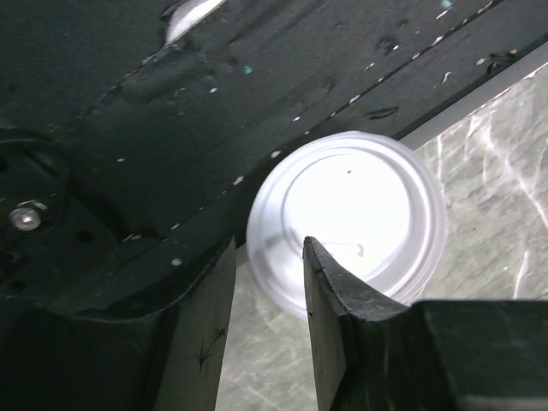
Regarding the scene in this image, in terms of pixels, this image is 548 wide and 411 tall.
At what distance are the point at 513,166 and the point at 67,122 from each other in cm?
21.0

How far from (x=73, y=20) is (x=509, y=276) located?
260 mm

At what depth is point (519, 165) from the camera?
0.17 m

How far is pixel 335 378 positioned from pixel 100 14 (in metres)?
0.13

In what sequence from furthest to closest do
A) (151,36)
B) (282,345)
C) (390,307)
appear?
(282,345) → (151,36) → (390,307)

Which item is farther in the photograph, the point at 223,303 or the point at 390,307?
the point at 223,303

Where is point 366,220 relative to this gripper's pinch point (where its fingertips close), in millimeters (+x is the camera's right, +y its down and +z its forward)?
(47, -10, 16)

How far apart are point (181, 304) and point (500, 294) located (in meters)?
0.22

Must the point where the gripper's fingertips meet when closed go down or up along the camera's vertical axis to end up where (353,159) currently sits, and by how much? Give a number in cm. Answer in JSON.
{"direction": "up", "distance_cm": 3.8}

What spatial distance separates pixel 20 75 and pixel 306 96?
0.11 metres

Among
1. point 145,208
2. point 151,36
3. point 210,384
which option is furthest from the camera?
point 145,208

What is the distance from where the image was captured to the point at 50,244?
0.14m

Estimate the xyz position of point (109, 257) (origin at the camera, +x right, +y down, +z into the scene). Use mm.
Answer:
(-82, 26, 160)

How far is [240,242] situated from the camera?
0.17 metres

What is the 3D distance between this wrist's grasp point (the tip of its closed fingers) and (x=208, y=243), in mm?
34

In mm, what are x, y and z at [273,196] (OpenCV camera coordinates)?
(-3, -3, 152)

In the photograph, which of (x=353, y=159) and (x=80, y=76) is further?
(x=353, y=159)

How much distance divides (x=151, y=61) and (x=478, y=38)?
0.14m

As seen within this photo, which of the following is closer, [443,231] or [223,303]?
[223,303]

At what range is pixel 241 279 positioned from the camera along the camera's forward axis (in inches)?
7.02

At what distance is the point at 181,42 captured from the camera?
0.12 meters

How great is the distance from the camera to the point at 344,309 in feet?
0.24

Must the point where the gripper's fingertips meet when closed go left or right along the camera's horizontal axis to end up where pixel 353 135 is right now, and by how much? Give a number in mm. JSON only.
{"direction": "right", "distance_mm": 36}

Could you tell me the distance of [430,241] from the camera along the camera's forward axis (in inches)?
6.38

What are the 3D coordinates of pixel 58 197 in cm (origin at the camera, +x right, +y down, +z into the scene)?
(-9.2, -0.3, 13.8)

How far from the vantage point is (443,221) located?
161 mm

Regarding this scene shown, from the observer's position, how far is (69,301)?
167mm
